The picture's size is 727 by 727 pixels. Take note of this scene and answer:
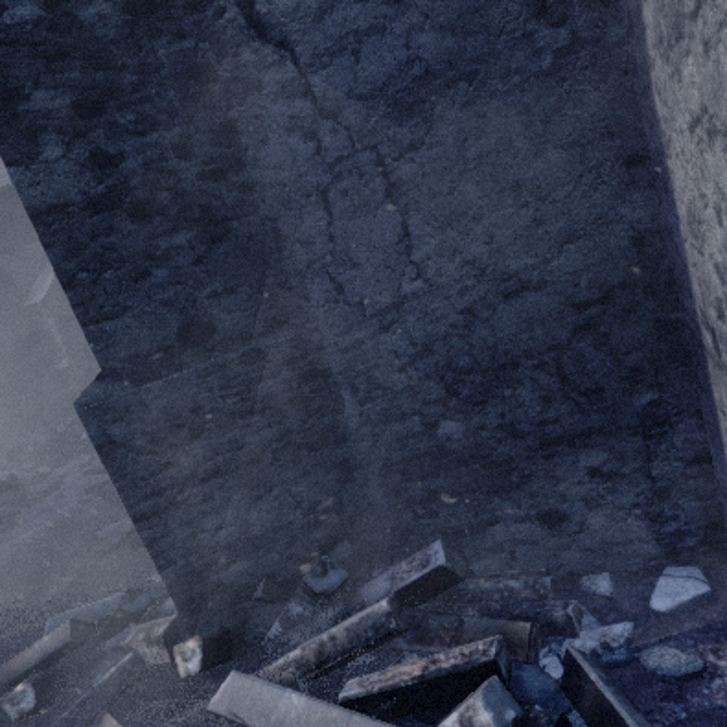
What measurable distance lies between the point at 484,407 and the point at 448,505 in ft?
2.61

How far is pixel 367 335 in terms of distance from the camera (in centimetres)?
397

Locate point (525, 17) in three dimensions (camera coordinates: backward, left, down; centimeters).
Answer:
(-316, -89, -186)

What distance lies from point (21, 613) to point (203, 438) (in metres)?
3.31

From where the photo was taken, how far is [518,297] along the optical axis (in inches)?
140

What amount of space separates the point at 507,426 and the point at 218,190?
239cm

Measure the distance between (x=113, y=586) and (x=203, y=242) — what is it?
13.8 ft

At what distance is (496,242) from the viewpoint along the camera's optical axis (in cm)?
352

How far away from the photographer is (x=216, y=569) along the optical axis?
4072 millimetres

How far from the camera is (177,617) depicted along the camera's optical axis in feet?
13.5

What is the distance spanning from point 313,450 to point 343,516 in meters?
0.56

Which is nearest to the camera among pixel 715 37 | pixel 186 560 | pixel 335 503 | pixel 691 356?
pixel 715 37

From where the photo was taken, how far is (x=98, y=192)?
375 cm

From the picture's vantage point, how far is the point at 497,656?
3.00 m

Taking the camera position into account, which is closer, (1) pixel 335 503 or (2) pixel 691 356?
(2) pixel 691 356

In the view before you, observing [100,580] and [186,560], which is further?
[100,580]

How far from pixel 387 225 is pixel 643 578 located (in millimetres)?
2916

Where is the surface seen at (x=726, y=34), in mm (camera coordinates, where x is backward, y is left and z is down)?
(-1456, -951, -861)

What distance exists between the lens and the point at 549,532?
3899 millimetres

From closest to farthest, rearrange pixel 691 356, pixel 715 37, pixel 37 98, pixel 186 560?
pixel 715 37 < pixel 691 356 < pixel 37 98 < pixel 186 560

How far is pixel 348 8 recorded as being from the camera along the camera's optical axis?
11.4 ft

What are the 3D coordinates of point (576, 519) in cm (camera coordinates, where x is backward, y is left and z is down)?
(-381, -146, 107)

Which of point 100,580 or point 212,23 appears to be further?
point 100,580
